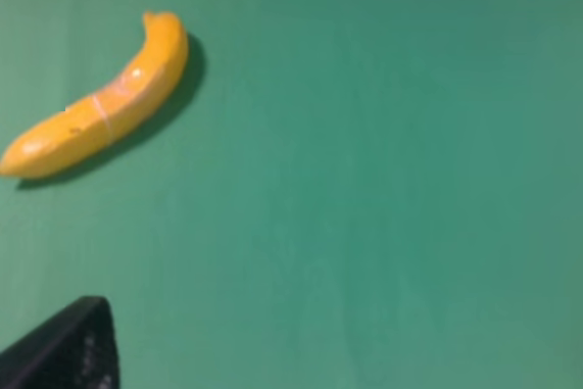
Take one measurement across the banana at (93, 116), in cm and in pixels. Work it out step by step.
Physical span ~ 17.5 cm
Opposite edges: (32, 178), (184, 28)
Span in the image = sqrt((184 - 32)**2 + (178 - 28)**2) = 214 px
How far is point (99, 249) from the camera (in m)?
0.42
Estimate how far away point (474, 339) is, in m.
0.39
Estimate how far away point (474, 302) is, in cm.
40.7
